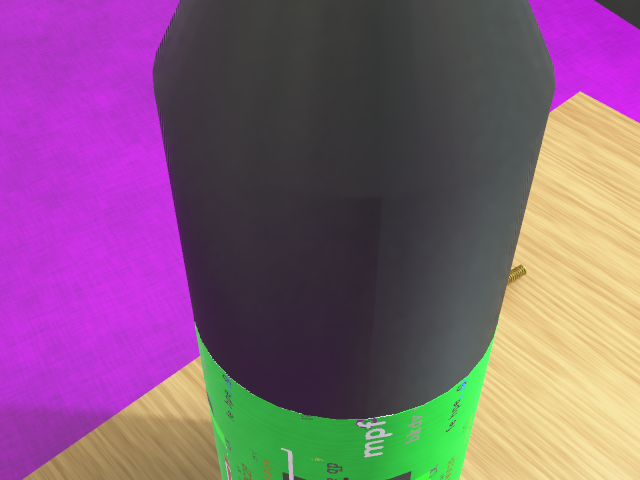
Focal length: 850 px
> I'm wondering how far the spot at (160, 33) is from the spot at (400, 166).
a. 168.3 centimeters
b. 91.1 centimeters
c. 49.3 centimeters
c.
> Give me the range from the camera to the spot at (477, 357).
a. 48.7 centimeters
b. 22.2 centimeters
b.
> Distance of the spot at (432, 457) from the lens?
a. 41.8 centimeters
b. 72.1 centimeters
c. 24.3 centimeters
c.
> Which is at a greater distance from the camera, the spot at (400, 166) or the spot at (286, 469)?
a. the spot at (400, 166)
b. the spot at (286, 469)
b.
